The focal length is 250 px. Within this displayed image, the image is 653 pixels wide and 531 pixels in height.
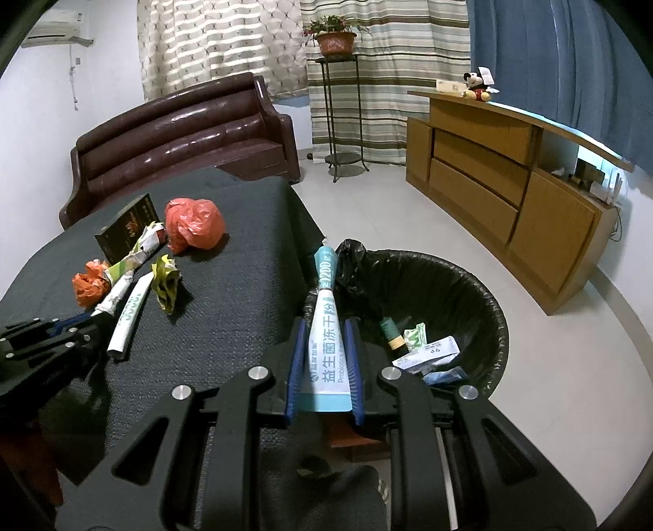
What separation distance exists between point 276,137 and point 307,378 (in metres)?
1.82

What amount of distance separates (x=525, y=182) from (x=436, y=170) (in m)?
0.62

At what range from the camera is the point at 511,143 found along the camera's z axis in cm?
65.5

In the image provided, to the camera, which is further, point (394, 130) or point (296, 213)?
point (394, 130)

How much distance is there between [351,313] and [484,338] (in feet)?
0.58

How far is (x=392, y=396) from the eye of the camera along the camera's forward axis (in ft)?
0.23

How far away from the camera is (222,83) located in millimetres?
1528

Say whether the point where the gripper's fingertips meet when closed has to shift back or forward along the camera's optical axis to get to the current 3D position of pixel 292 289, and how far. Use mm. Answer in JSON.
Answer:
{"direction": "forward", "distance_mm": 88}

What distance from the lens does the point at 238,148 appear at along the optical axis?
1.61 m

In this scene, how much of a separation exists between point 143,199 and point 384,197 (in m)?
1.43

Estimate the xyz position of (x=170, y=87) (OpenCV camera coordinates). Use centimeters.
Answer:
(-138.6, -157.5, 148.8)

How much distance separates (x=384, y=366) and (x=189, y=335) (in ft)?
0.40

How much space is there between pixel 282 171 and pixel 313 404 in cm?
177.1

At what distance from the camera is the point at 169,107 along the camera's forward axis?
4.714 feet

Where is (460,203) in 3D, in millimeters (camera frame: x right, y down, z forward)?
(685, -314, 1130)

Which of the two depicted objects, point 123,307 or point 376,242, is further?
point 376,242

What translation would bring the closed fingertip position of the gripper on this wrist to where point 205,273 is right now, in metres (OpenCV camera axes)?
(-0.098, -0.029, 0.056)

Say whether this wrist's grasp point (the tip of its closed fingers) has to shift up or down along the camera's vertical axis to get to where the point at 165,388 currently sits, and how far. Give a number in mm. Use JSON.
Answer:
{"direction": "down", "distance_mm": 33}

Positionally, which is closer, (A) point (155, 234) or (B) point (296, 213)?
(A) point (155, 234)

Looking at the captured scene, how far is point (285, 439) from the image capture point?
100 mm

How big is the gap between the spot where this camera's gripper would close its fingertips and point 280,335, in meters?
0.04

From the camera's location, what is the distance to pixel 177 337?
0.14 metres

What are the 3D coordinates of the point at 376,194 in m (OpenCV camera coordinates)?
(0.317, -0.449, 1.534)

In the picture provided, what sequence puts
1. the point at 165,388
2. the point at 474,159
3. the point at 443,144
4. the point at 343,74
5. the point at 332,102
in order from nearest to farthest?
the point at 165,388
the point at 474,159
the point at 443,144
the point at 343,74
the point at 332,102

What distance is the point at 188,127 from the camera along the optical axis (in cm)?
158.1

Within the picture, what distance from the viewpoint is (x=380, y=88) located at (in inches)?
60.01

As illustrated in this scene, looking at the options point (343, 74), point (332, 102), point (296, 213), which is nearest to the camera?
point (296, 213)
